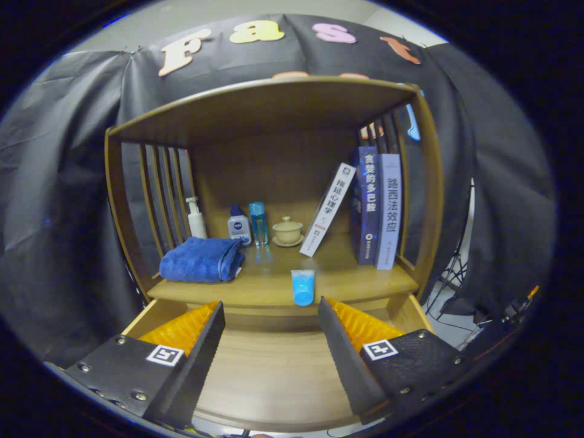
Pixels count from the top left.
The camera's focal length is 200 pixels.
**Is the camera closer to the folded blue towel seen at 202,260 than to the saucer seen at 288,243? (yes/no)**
yes

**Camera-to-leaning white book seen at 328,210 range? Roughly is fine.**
about 0.43 m

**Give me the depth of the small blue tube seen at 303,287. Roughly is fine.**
about 0.29 m

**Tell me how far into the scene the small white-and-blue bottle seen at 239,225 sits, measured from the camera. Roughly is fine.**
about 0.55 m

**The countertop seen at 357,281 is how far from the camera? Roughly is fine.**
about 0.34 m

